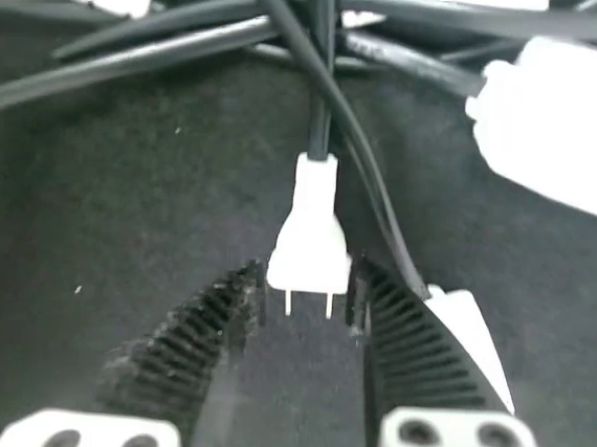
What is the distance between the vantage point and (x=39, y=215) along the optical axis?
0.464 feet

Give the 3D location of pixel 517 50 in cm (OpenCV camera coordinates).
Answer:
(4.9, -3.9, 10.7)

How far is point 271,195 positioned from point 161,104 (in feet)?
0.123

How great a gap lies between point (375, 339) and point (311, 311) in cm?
6.1

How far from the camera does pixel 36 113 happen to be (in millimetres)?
122

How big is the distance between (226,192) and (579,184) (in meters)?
0.087

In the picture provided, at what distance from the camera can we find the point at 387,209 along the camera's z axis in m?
0.131

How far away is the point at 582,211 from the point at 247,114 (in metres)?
0.095

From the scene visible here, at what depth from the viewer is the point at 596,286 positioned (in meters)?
0.146

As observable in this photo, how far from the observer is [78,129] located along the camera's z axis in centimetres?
12.4

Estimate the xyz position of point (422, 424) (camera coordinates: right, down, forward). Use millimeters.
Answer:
(20, 32, 77)

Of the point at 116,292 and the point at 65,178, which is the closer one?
the point at 65,178

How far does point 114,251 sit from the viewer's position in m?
0.148

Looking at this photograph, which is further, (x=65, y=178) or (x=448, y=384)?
(x=65, y=178)

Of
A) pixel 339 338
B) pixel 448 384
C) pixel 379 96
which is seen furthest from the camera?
pixel 339 338

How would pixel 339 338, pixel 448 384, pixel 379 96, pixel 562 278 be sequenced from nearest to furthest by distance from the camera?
pixel 448 384 < pixel 379 96 < pixel 562 278 < pixel 339 338

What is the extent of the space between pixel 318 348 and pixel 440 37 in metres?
0.110

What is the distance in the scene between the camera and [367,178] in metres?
0.126

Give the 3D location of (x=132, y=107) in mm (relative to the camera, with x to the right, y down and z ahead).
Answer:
(-42, -29, 119)

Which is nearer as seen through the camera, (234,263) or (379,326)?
(379,326)

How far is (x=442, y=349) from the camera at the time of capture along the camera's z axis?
0.317 feet

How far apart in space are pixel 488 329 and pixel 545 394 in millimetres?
44

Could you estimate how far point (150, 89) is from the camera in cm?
11.7
